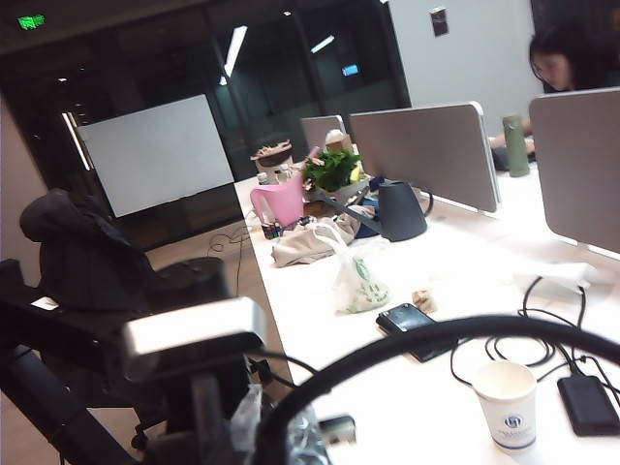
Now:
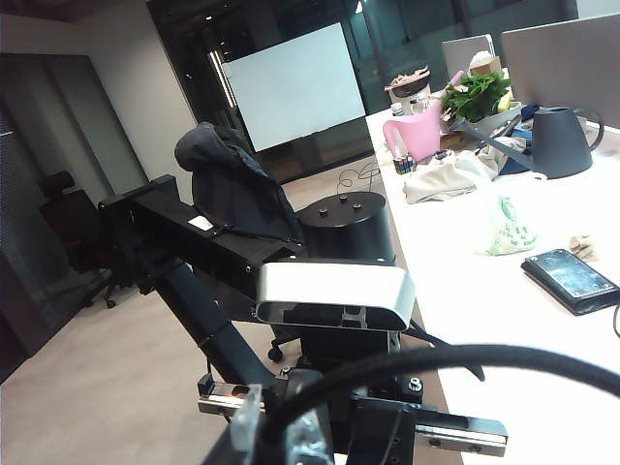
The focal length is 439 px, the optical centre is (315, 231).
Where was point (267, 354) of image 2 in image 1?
[131, 442]
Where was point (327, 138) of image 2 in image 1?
[196, 203]
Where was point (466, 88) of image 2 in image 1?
[322, 162]
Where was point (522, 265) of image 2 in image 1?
[377, 320]
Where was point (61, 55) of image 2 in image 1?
out of view
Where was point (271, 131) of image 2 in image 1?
[134, 195]
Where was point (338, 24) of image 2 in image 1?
[202, 96]
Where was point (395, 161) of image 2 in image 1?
[264, 227]
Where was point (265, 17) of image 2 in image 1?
[127, 84]
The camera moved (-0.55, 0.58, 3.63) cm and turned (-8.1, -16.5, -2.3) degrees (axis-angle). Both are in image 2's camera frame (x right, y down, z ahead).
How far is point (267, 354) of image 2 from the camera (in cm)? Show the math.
Same point in image 1: (131, 442)
Lens distortion: small
With the camera's turn undone = (131, 442) rotated by (8.1, 16.5, 2.3) degrees = (267, 354)
Shift in x = 267 - 267 = 0 px, too small to triangulate
Depth by eye ≈ 219.6 cm
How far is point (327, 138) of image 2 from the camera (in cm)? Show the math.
Same point in image 1: (196, 203)
Lens distortion: small
With the camera's turn undone = (196, 203) rotated by (8.1, 16.5, 2.3) degrees = (327, 139)
Shift in y = 139 - 138 = 1 px, too small to triangulate
Depth by eye ≈ 486.8 cm
